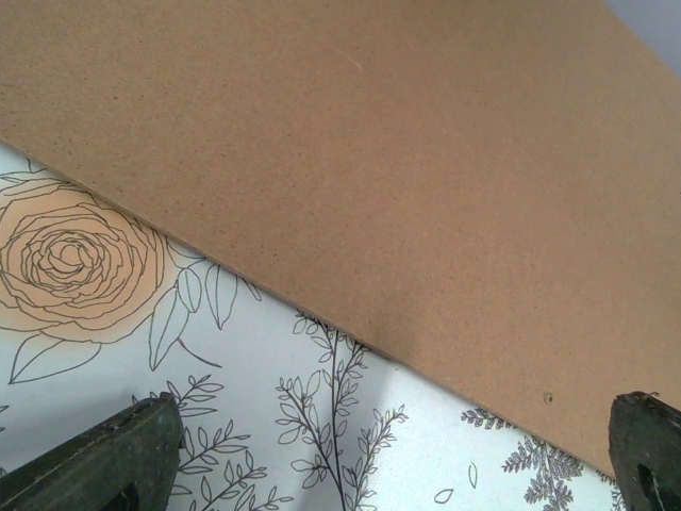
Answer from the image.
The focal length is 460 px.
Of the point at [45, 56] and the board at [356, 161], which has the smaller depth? The point at [45, 56].
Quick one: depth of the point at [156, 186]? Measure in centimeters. 11.9 cm.
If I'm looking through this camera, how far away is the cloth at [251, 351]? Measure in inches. 4.6 in.
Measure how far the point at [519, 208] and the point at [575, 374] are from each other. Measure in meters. 0.067 m.
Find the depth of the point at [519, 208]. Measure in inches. 7.1 in.
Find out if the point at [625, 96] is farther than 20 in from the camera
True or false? False.
